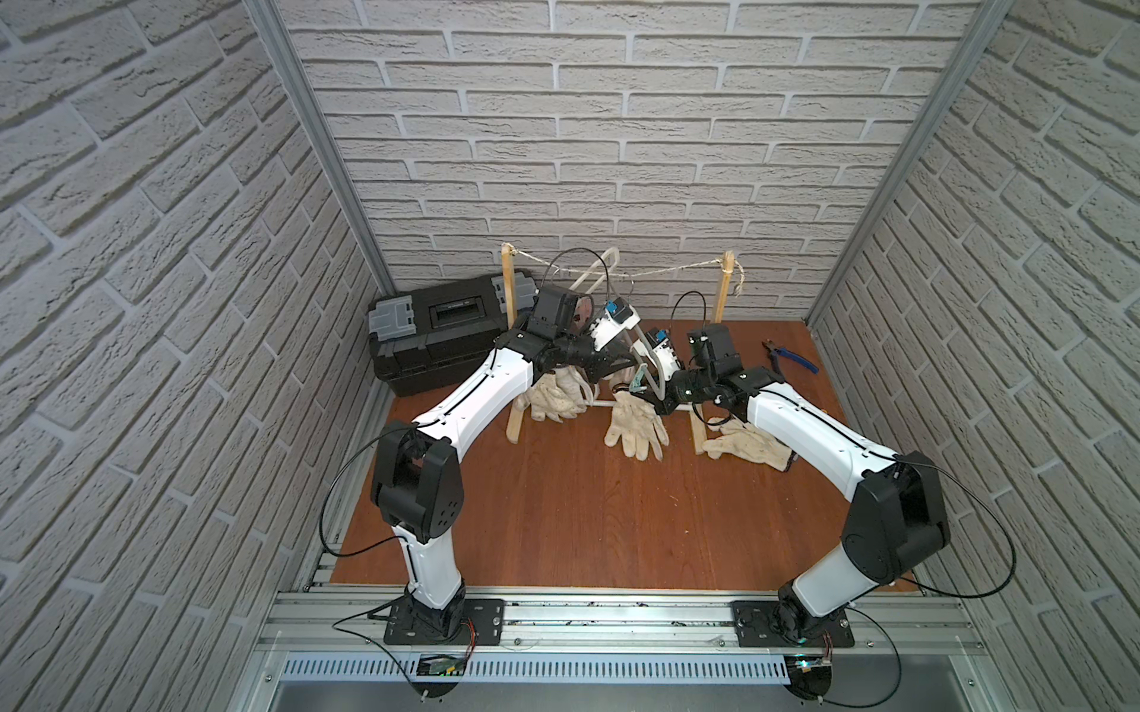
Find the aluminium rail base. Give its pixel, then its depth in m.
(625, 649), 0.748 m
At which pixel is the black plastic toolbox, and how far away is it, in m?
(431, 342), 0.950 m
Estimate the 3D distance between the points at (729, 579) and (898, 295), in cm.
70.1
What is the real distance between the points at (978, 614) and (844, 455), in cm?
57.2
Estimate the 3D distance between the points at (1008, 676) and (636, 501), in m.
0.653
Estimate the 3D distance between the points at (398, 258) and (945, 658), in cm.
139.9
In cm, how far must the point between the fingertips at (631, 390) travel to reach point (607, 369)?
10.7
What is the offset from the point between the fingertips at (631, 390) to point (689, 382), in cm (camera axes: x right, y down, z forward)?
8.6, -2.0, -11.2
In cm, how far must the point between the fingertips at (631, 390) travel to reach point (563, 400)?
15.6
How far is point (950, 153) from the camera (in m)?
0.803
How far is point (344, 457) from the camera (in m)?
0.992
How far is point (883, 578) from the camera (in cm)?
46.5
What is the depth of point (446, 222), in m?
1.040
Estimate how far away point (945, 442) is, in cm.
80.4
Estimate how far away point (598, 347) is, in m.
0.731
